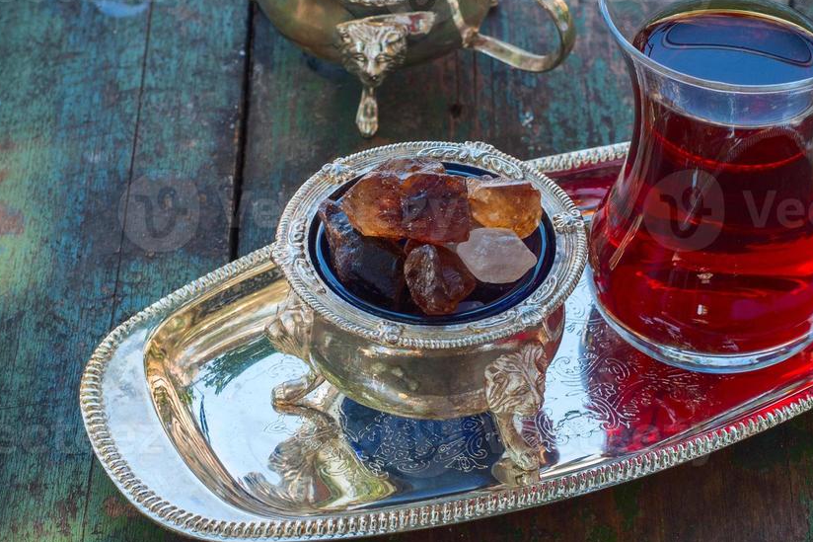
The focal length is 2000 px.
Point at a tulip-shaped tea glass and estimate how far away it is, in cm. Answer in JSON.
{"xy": [727, 138], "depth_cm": 48.0}
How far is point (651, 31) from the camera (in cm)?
50.9
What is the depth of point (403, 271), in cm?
47.6
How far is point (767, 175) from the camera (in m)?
0.486
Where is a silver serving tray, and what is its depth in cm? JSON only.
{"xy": [590, 405], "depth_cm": 51.0}
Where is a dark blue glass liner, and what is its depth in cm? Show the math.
Position in the image: (491, 308)
Edges: (319, 271), (551, 267)
Span in the image = sqrt((551 - 319)^2 + (271 - 267)^2) = 232 px
Real span: about 5.6 cm
Depth = focal length * real span / span in the image = 2000 * 5.6 / 232 = 48.3 cm
